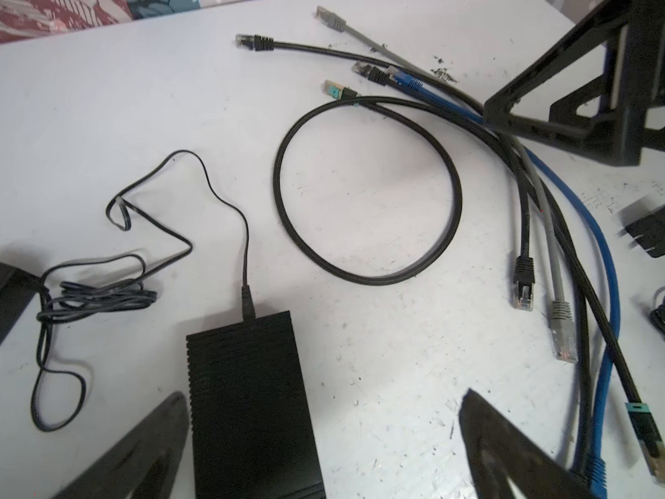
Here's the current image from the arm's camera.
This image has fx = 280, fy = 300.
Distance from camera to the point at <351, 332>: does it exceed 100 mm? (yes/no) Yes
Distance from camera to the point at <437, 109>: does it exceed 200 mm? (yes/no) Yes
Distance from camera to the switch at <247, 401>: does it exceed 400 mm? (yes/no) No
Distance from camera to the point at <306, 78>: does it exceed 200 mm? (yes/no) Yes
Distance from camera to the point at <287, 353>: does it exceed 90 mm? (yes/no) Yes
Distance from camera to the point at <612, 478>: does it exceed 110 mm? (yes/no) Yes
